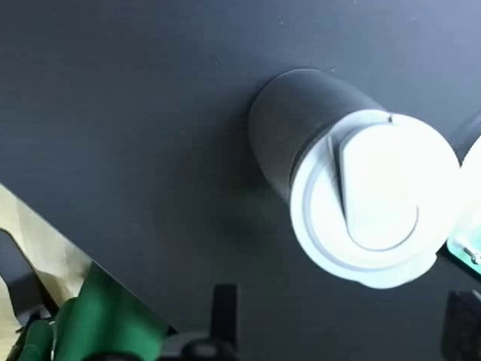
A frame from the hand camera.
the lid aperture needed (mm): 88
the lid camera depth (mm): 279
